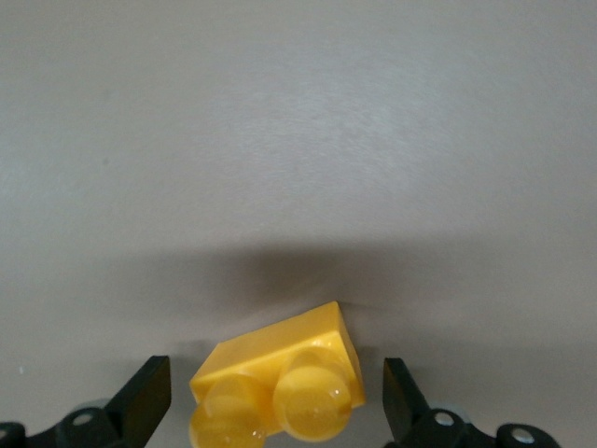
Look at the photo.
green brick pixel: Not in the image
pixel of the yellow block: (280, 386)
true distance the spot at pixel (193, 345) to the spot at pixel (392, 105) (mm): 145
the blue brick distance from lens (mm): Blue brick not visible
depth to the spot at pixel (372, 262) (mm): 165
